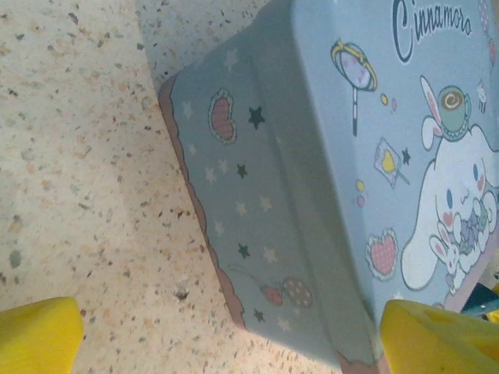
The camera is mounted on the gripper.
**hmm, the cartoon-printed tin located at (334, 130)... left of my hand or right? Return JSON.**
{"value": "right"}

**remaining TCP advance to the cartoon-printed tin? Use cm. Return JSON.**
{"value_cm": 1.7}

